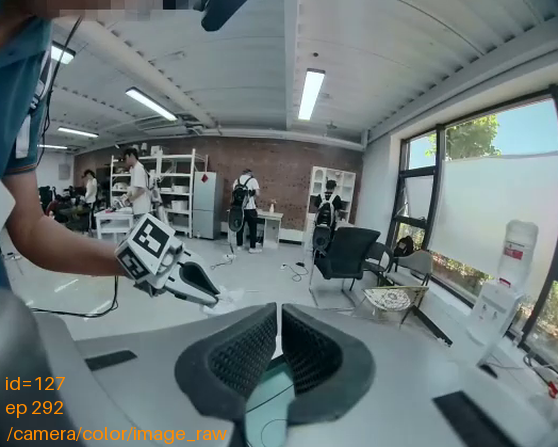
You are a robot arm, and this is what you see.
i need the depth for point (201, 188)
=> 3.97 metres
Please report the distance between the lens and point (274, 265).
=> 3.27 metres
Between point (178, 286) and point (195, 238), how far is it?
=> 4.55 metres
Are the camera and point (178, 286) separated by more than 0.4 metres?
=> nope
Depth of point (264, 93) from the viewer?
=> 2.79 metres
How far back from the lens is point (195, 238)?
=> 4.22 metres
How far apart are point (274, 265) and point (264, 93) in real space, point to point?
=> 3.62 metres
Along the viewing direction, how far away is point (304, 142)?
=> 4.33 metres
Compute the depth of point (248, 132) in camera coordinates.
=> 3.97 metres
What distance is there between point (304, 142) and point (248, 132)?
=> 1.60 metres
